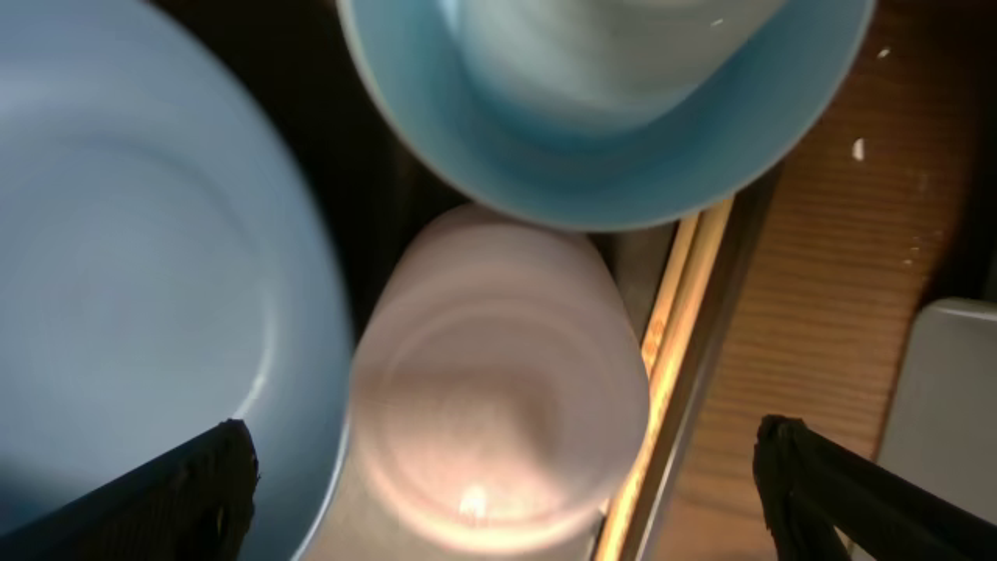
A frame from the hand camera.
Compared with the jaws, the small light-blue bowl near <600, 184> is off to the right.
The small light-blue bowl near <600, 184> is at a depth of 5.7 inches.
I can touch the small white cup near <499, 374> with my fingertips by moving 0.0 inches to the right, 0.7 inches up and 0.2 inches forward.
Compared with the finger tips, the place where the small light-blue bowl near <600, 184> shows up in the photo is higher.
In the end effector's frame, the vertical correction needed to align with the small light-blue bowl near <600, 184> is 1.4 inches up.
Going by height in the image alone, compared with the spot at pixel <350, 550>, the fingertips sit higher.
